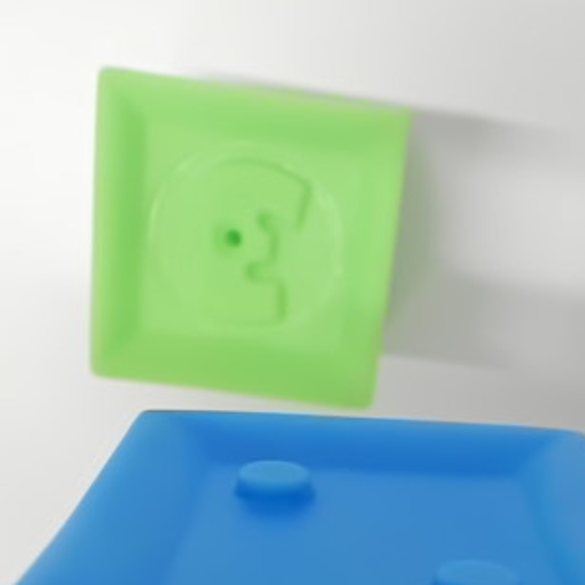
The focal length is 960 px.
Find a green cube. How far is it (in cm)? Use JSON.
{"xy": [247, 198], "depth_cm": 17.6}
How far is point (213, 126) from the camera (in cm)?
17.0
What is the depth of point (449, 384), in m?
0.235
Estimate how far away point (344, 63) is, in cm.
21.5
